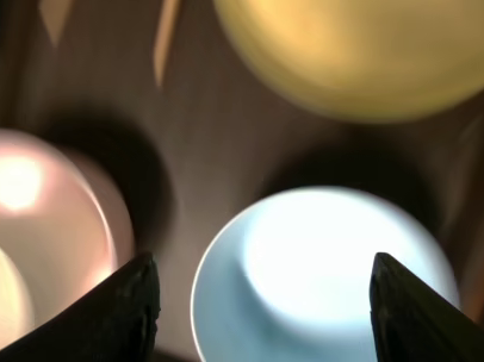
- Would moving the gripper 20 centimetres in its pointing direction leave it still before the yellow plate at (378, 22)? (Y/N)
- N
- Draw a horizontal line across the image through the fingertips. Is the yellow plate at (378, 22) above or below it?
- above
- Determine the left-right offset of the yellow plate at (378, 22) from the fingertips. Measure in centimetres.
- 7 centimetres to the right
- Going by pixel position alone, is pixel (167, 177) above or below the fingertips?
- above
